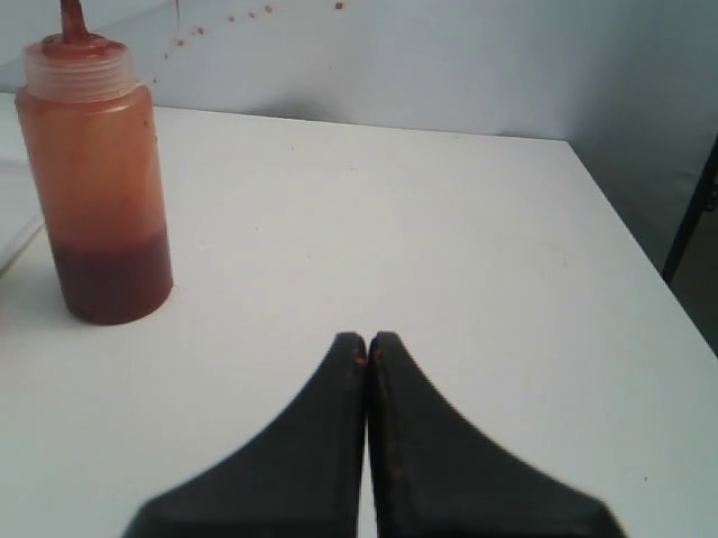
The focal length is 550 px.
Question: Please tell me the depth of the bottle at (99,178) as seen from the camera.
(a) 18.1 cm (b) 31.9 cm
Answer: b

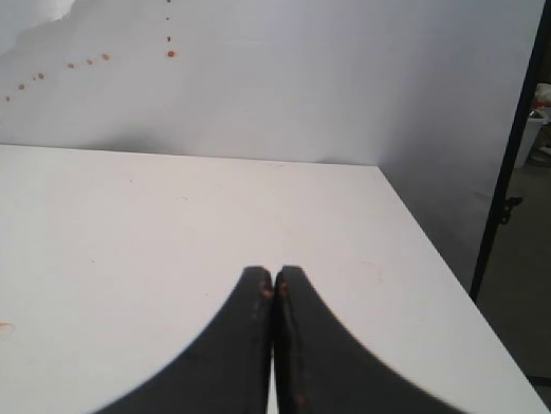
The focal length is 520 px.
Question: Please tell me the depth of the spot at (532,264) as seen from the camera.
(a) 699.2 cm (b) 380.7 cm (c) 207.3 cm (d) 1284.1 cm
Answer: c

